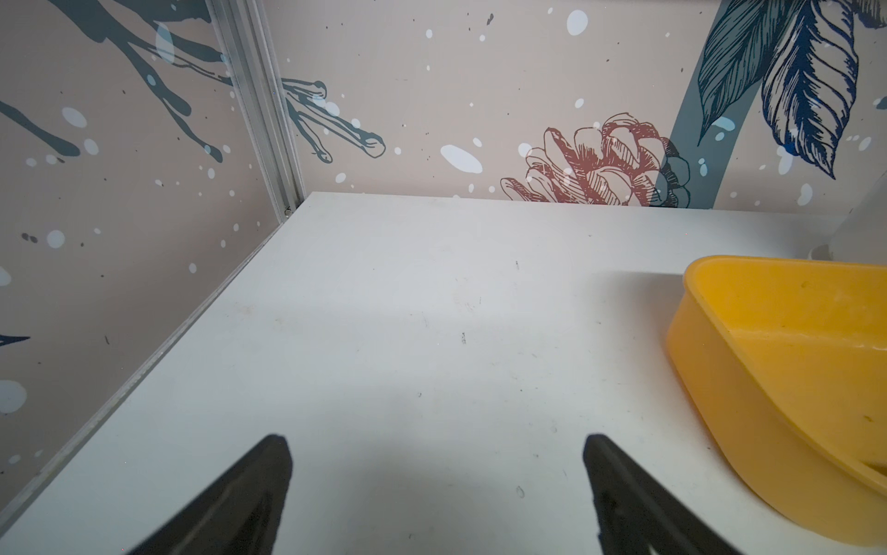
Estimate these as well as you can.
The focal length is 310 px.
The distance separating the shallow yellow plastic storage box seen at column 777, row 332 from the fingertips is thirty-two centimetres.
